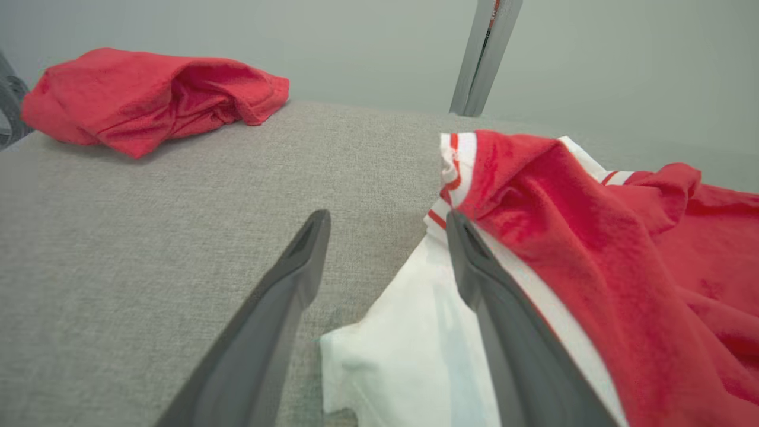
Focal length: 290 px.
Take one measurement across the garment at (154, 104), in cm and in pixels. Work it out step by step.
Physical span ≈ 7.2 cm
Edge pixels: (150, 151), (159, 55)
Span in the image = √((159 - 150)² + (151 - 55)²) = 96 px
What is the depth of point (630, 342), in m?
0.11
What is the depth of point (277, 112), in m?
0.30
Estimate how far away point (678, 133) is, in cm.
65.7
